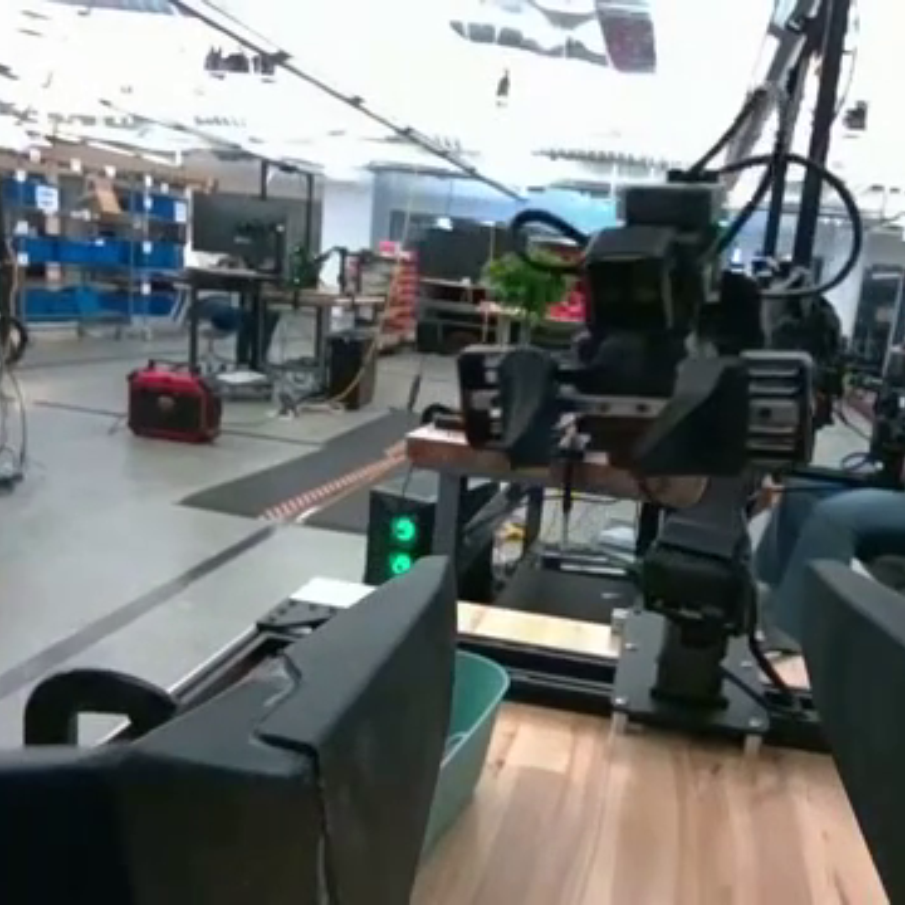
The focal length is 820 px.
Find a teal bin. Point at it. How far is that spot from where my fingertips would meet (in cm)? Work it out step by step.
Where the fingertips would meet: pixel (651, 601), depth ≈ 11.0 cm
Teal bin: pixel (478, 674), depth ≈ 56.9 cm
Ahead = object depth - fingertip depth = 56.9 - 11.0 = 45.9 cm
Right of the fingertips ≈ -7.8 cm
Down from the fingertips ≈ 13.2 cm
Distance = √(ahead² + right² + down²) = √(45.9² + (-7.8)² + 13.2²) = 48.4 cm
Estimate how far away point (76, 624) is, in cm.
239.8
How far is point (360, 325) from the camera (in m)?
5.552
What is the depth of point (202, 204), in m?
5.187
